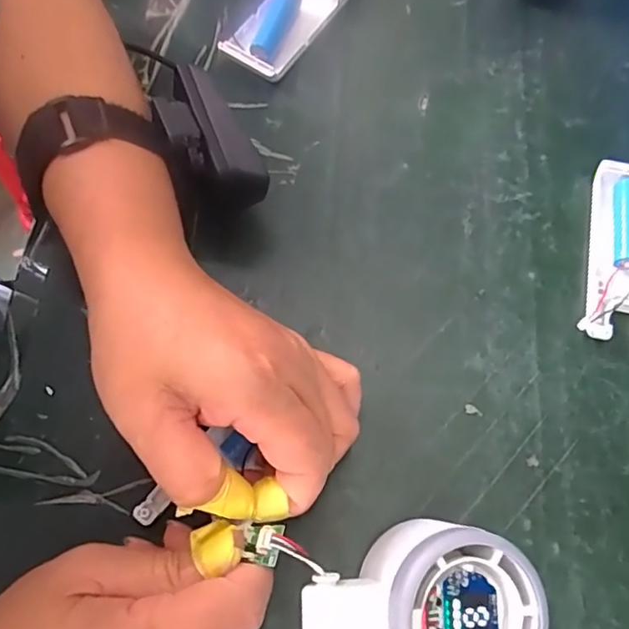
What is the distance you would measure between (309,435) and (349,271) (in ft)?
0.39

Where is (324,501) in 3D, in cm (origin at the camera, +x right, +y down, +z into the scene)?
(0.5, 8.7, 26.4)

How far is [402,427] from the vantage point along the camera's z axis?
0.902 ft

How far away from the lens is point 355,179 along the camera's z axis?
32.6 centimetres

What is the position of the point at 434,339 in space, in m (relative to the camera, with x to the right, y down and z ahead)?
(0.062, 0.013, 0.293)

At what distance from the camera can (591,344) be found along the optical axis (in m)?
0.29

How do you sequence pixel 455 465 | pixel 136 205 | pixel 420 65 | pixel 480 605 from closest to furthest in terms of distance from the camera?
1. pixel 480 605
2. pixel 136 205
3. pixel 455 465
4. pixel 420 65

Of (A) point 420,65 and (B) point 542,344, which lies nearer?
(B) point 542,344

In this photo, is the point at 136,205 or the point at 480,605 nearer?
the point at 480,605

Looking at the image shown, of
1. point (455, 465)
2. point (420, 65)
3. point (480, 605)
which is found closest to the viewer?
point (480, 605)

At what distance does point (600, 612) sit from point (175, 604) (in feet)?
0.61

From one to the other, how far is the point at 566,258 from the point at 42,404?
0.916 ft

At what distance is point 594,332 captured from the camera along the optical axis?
28.3 centimetres

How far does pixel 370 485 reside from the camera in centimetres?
26.8

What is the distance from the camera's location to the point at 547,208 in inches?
12.60

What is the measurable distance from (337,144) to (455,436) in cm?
17.7

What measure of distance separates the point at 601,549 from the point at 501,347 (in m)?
0.10

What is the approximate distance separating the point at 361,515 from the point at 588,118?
26.6 cm

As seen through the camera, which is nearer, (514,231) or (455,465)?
(455,465)

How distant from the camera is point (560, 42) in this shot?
36.2 cm

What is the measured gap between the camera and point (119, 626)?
0.18 m

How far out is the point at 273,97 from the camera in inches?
13.66

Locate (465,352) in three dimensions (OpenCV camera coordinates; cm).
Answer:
(7.7, 1.9, 29.1)
